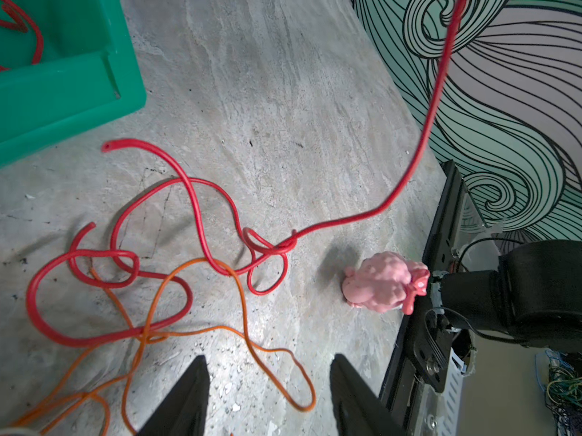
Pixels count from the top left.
[INFO] shallower of point <318, 148> and point <111, 135>: Point <111, 135>
[INFO] point <163, 163> camera distance: 16 cm
[INFO] sensor-to-point <164, 221> distance: 15 cm
[INFO] point <365, 422> observed depth: 6 cm
